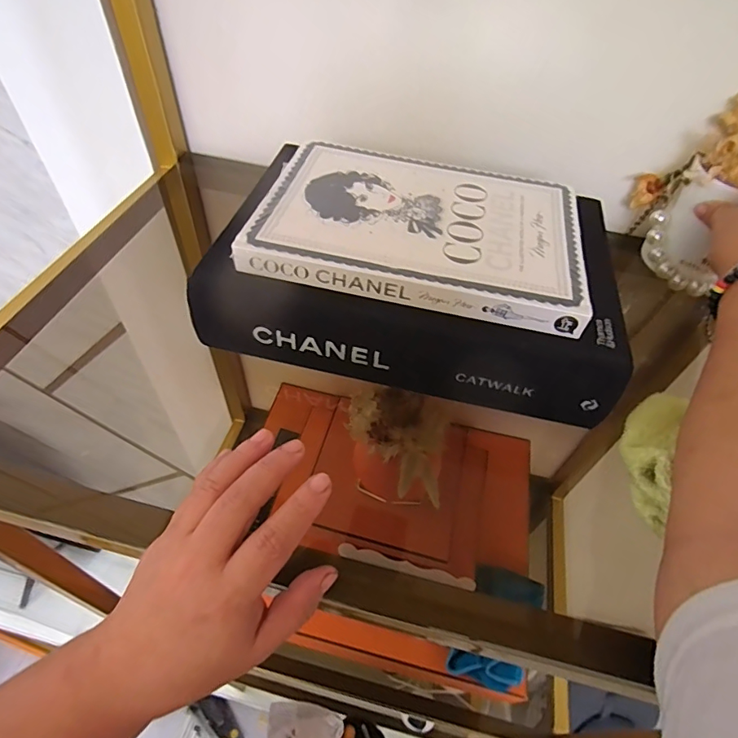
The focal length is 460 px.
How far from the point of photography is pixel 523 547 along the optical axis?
669 mm

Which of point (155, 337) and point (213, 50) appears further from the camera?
point (155, 337)

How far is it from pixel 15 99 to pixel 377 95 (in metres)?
0.396

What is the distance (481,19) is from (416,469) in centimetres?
47.4

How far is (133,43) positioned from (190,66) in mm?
52

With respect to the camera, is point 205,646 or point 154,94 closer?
point 205,646

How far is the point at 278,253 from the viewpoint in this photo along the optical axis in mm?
286

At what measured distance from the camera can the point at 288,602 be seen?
0.223 metres

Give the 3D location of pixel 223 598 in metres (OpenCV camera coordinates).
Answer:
(-0.064, 0.101, 0.201)

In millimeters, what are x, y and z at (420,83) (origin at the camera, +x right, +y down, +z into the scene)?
(59, -327, 522)

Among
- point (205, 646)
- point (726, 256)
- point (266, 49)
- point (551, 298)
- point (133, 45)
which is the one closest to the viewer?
point (205, 646)

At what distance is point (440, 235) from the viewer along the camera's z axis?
30.9 cm

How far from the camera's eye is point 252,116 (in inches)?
20.54

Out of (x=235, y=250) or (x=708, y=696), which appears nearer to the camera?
(x=708, y=696)

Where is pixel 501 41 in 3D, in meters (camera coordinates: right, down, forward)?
(0.142, -0.350, 0.488)

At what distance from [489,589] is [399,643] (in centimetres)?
13.7

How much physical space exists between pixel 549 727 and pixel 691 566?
591 mm

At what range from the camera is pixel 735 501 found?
0.211m

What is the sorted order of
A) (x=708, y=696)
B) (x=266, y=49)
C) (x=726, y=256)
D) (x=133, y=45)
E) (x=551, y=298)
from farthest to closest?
1. (x=266, y=49)
2. (x=133, y=45)
3. (x=726, y=256)
4. (x=551, y=298)
5. (x=708, y=696)

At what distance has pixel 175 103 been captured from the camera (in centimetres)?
47.7

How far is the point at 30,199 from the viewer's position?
2.103ft

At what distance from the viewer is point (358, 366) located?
0.311 meters

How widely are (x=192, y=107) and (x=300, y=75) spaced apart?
12.4cm
